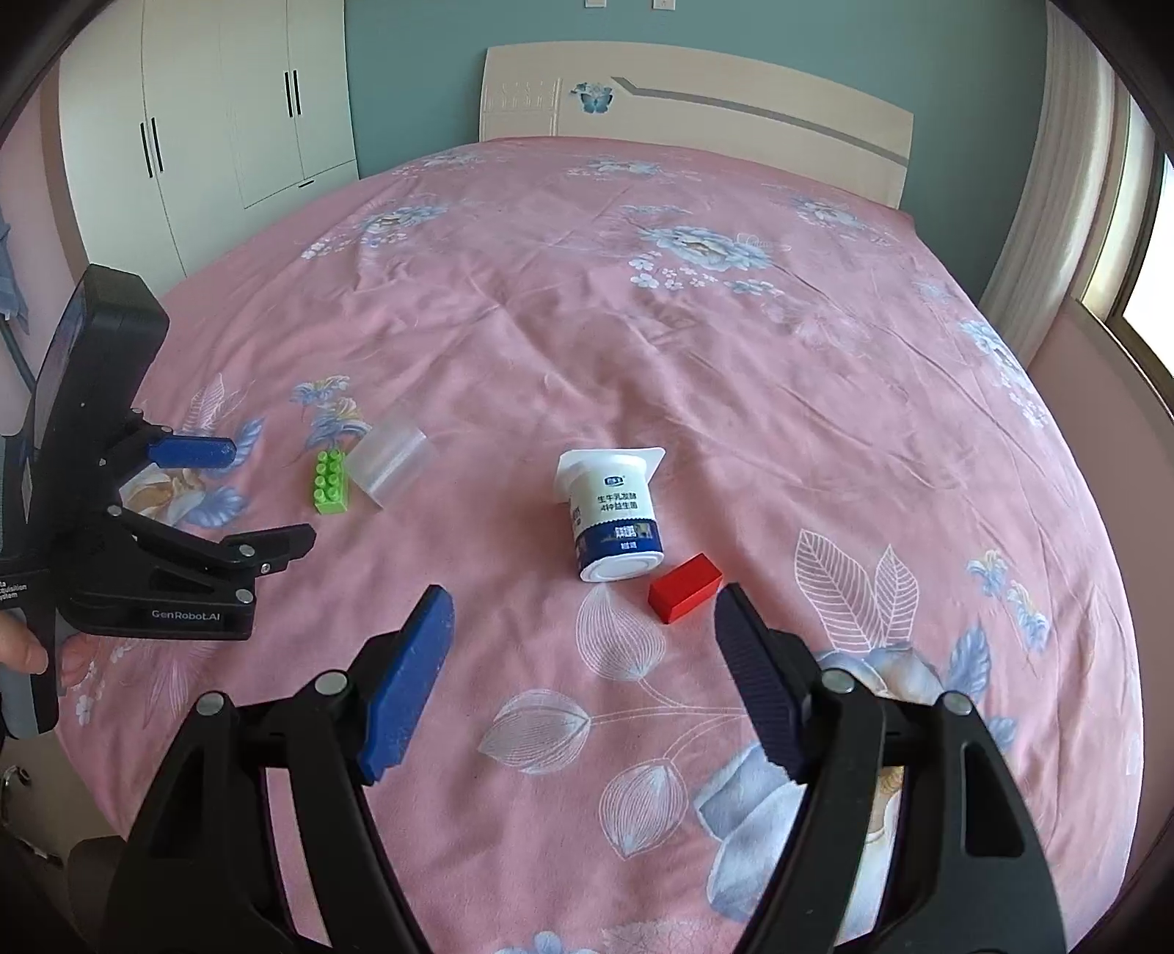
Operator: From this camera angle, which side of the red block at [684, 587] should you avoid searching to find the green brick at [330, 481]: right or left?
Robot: right
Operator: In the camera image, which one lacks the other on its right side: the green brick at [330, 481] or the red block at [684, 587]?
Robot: the red block
